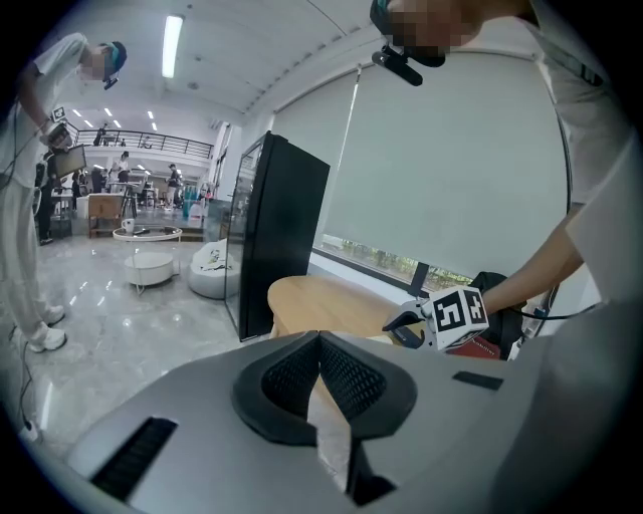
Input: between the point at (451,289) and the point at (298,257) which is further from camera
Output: The point at (298,257)
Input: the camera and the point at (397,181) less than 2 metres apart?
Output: Yes
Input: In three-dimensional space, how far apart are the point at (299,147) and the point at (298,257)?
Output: Around 1.495 metres
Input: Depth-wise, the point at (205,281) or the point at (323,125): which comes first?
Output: The point at (205,281)
